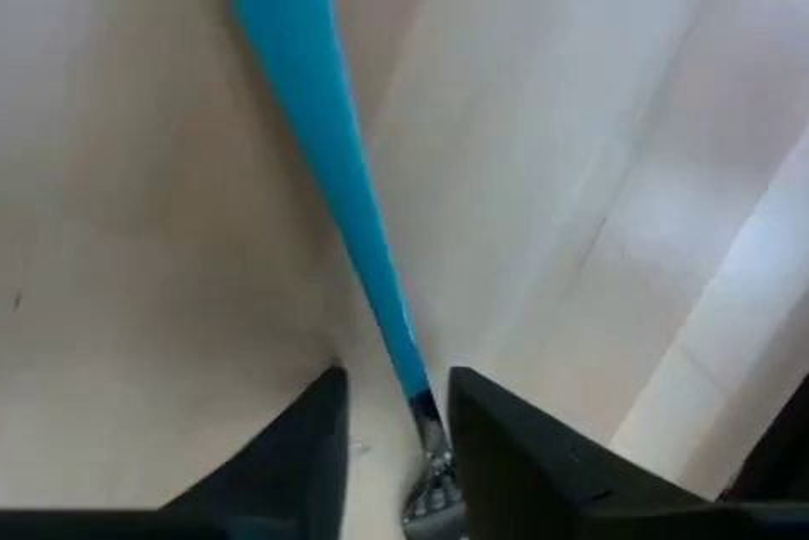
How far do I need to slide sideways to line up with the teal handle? Left by 0.8 inches.
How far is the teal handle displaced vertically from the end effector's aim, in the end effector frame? Up by 2.5 inches.
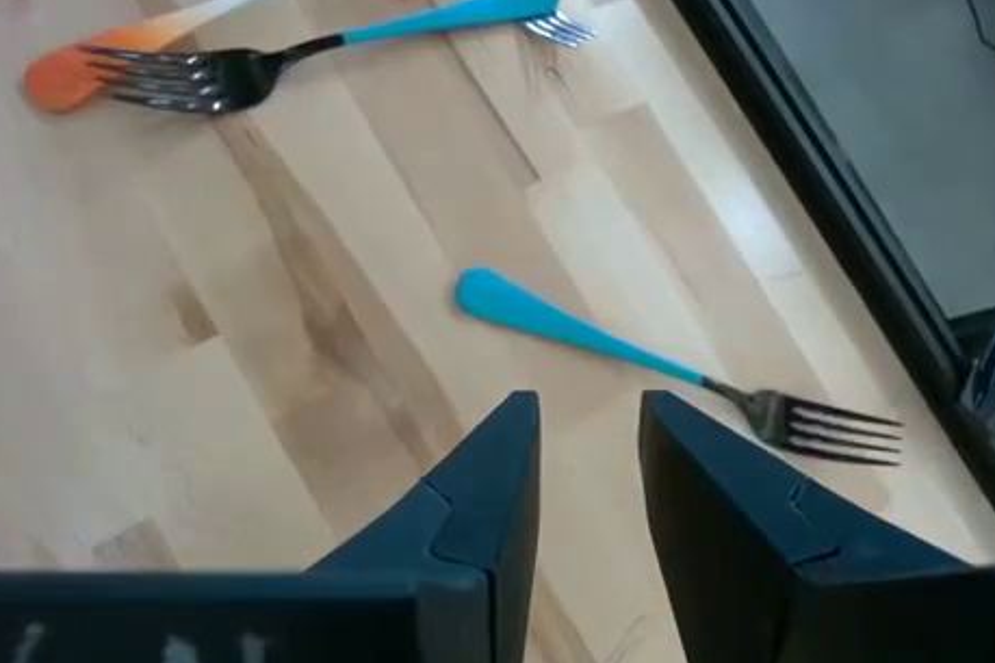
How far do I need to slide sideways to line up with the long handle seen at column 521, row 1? Left by 0.7 inches.
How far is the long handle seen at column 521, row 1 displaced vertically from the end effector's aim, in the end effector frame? Up by 2.9 inches.
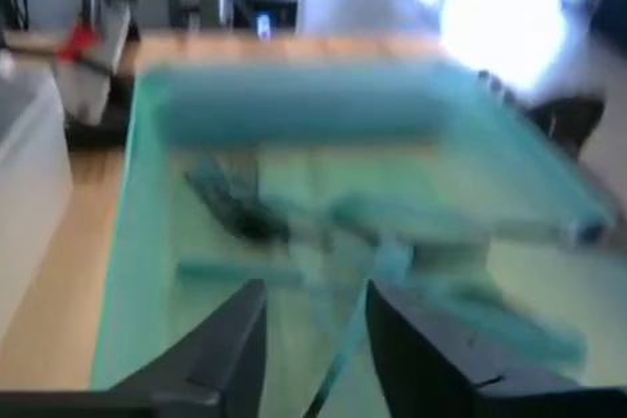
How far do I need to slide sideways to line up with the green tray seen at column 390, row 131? Right by 2.3 inches.
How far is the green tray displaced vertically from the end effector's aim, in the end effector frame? Up by 0.5 inches.
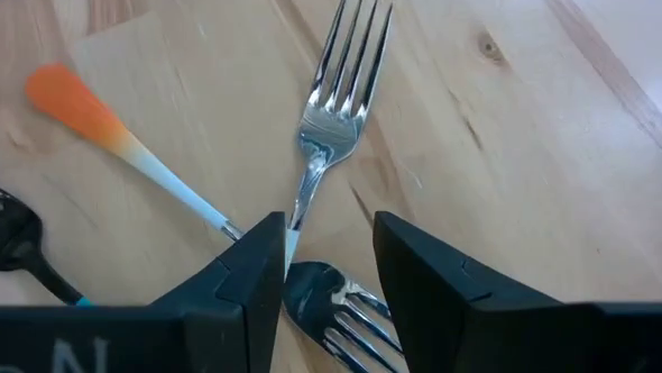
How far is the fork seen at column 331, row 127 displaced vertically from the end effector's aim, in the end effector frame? Up by 0.7 inches.
